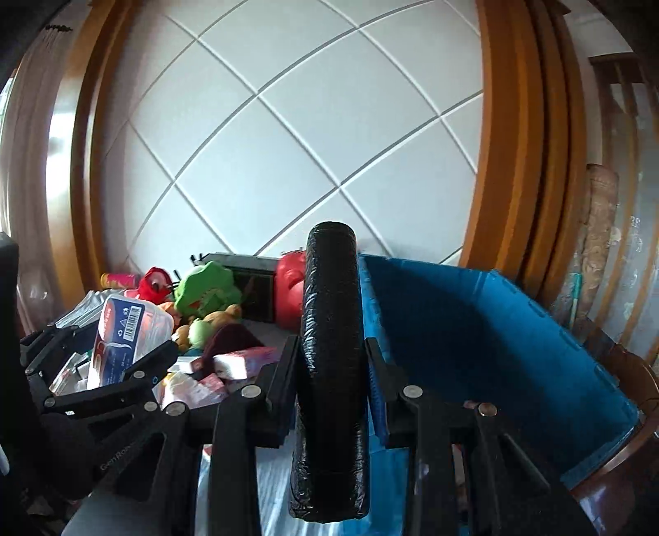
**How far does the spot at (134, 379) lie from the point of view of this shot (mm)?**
104 mm

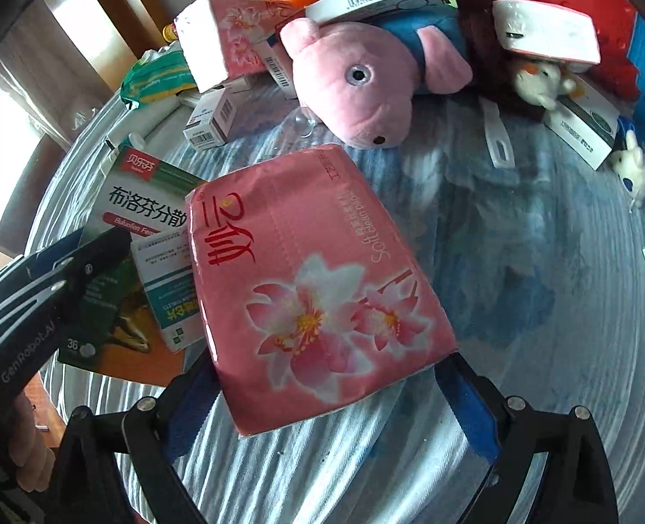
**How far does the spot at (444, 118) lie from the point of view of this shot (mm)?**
185 mm

